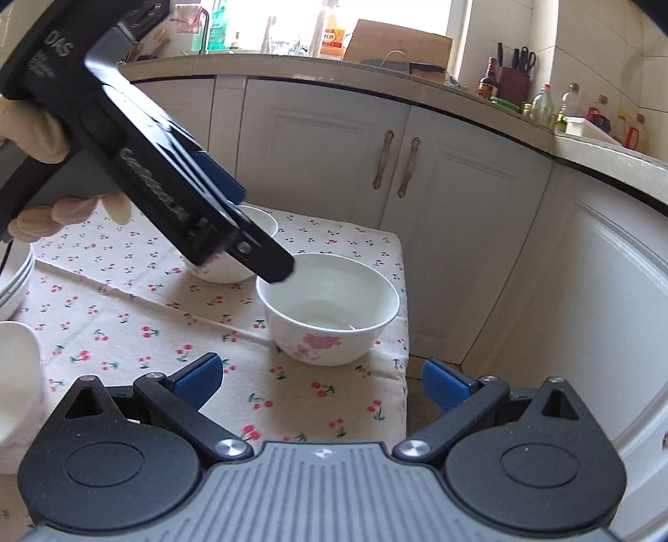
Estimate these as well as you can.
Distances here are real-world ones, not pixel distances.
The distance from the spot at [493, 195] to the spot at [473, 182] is 6.1 centimetres.
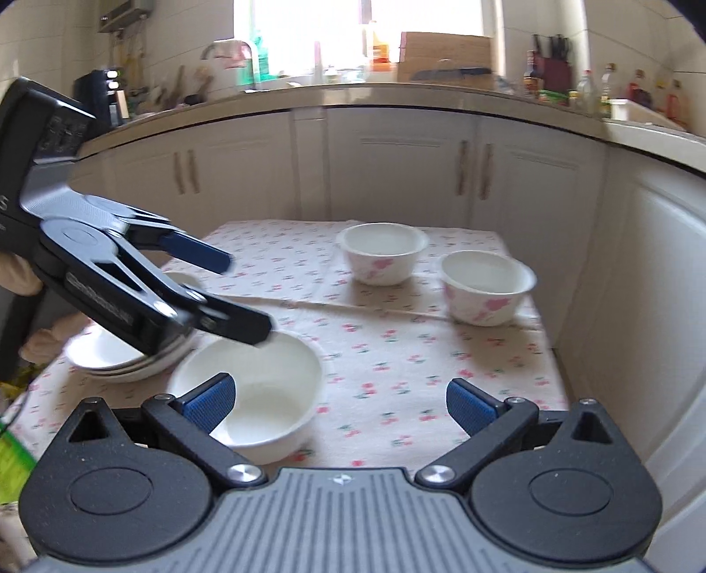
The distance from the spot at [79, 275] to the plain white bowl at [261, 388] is 18.7 centimetres.
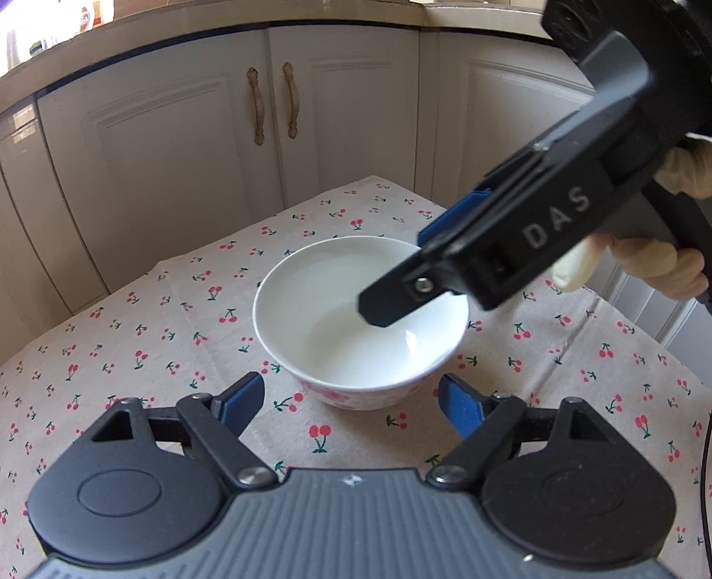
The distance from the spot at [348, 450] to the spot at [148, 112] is 51.5 centimetres.
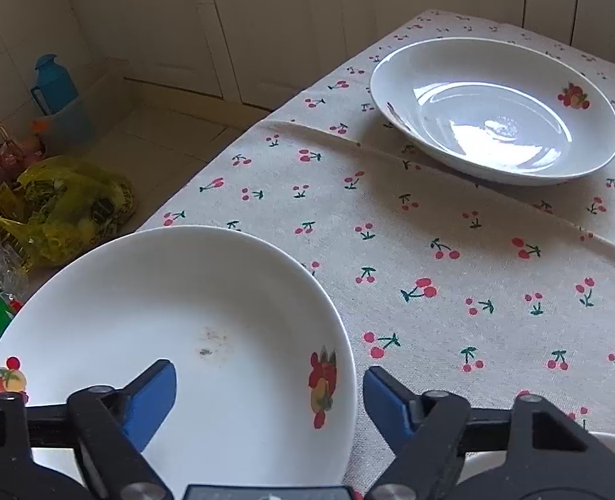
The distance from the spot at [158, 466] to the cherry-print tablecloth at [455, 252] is 18.0 centimetres.
